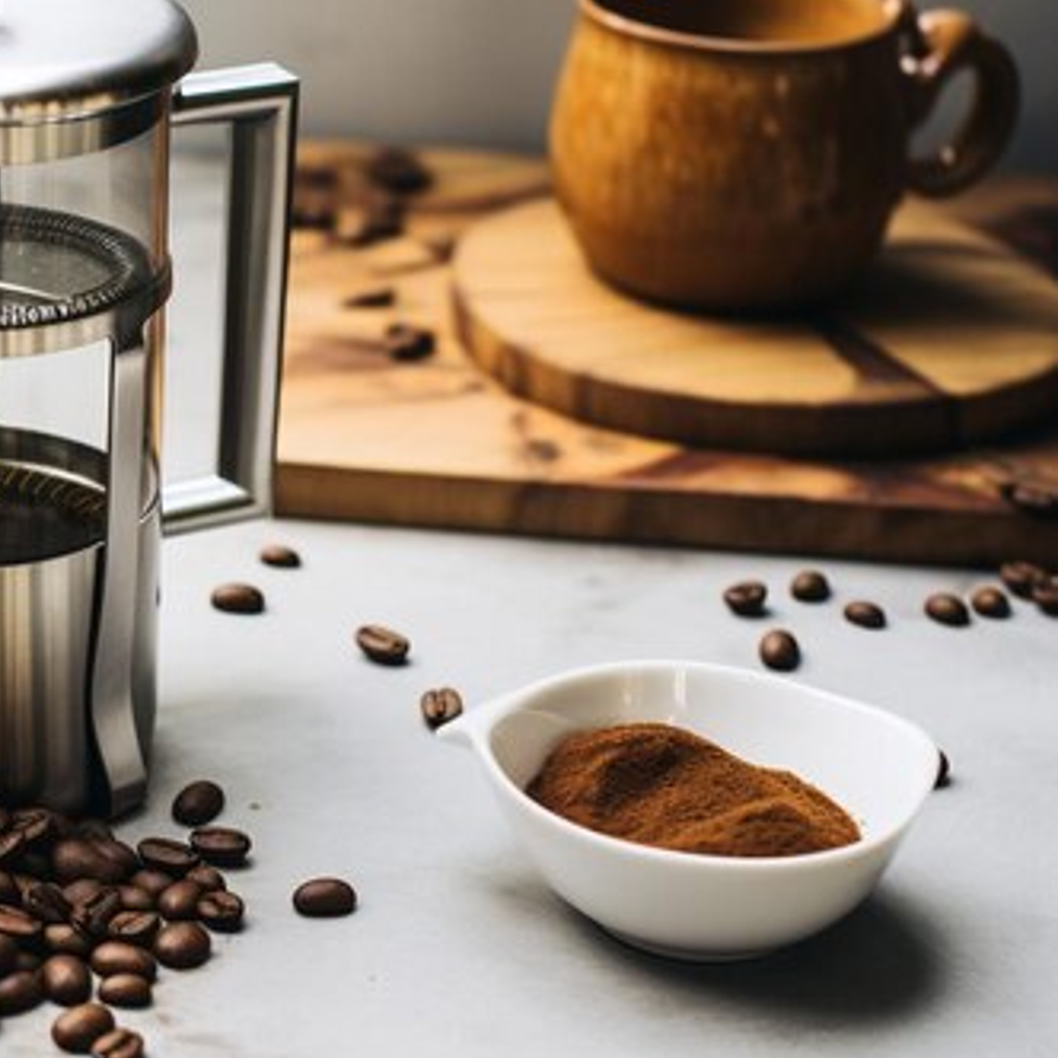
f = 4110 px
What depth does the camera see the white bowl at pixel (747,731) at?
37.8 in.

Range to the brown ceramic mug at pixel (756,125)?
44.2 in.

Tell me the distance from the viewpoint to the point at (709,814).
36.3 in.

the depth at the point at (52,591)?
37.2 in.

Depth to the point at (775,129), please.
44.2 in.

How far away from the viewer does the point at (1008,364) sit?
44.8 in.

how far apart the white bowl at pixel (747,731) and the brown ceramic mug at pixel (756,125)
8.9 in.

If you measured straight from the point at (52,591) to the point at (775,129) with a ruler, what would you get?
11.5 in.

